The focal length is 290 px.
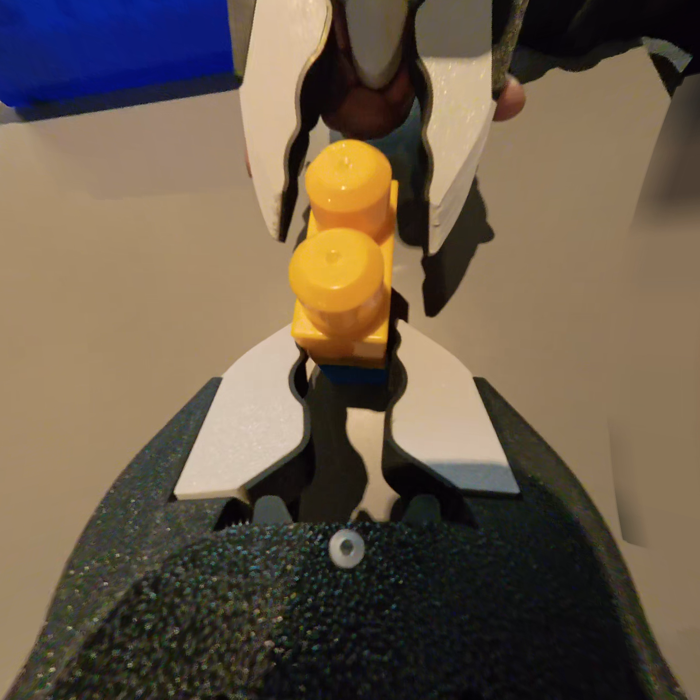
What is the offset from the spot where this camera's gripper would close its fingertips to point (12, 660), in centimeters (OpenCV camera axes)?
(-16.7, 16.4, 0.2)

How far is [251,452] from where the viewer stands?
0.231 feet

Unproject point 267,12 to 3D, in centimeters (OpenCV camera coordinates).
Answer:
(-3.0, -12.1, 10.6)

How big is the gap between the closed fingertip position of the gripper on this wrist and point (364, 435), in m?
0.057

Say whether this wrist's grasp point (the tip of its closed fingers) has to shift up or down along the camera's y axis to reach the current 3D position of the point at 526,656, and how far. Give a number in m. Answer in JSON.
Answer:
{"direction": "down", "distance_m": 0.051}

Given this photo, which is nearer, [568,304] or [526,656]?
[526,656]

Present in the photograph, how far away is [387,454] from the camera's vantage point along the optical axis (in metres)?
0.075

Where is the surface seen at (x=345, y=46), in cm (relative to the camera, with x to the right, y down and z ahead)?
(-0.2, -13.5, 13.1)

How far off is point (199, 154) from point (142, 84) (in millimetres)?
117

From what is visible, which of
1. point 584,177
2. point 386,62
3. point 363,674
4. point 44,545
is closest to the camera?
point 363,674

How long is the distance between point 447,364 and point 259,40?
136 mm

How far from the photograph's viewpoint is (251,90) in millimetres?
111

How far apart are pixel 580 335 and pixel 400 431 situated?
5.46 inches

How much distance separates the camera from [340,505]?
5.82 inches

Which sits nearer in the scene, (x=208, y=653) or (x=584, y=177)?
(x=208, y=653)

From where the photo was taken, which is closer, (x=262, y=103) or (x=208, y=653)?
(x=208, y=653)

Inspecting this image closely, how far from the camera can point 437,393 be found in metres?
0.089

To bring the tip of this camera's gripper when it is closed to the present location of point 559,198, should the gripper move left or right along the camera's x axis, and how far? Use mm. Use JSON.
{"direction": "right", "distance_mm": 130}

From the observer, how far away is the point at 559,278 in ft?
0.550

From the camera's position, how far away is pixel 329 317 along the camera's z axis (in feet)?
0.271

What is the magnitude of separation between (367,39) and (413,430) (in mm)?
162

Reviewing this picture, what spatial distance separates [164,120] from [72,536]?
0.316 meters

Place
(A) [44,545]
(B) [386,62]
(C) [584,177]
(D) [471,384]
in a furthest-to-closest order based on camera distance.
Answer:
(C) [584,177], (A) [44,545], (B) [386,62], (D) [471,384]

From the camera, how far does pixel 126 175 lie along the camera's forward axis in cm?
24.1

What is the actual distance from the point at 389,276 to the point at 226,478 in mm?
75

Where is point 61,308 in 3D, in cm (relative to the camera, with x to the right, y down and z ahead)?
(-20.5, -3.0, 20.9)

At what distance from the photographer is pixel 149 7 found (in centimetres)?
21.7
